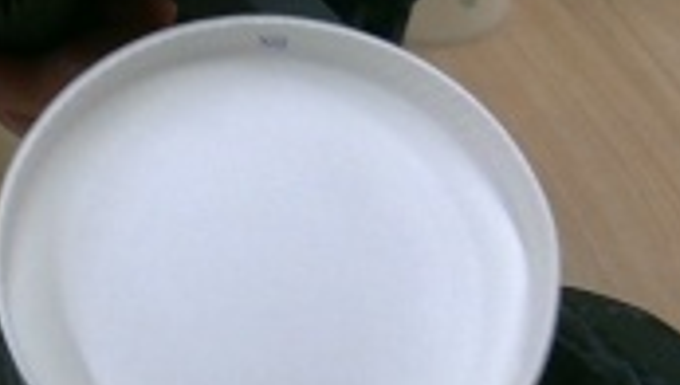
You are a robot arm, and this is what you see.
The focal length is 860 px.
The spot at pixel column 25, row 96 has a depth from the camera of 0.187 m.
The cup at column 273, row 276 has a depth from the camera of 0.085 m.
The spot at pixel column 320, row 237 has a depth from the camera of 0.088 m.
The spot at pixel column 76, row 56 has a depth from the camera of 0.186 m.
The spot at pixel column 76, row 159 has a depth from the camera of 0.088 m.
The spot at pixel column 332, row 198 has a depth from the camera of 0.090 m.
